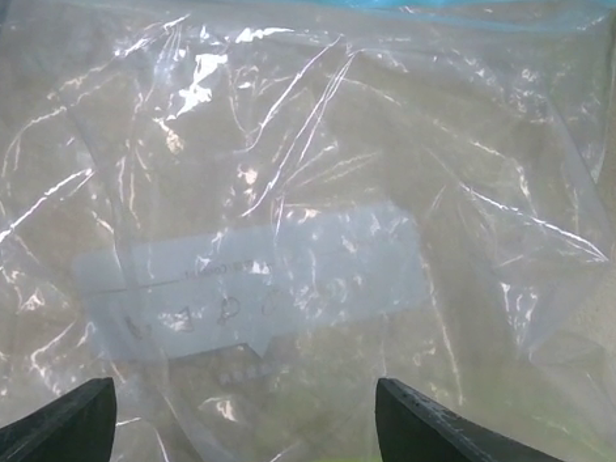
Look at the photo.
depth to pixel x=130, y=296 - 18 cm
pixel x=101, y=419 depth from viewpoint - 12 cm
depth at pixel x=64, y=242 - 19 cm
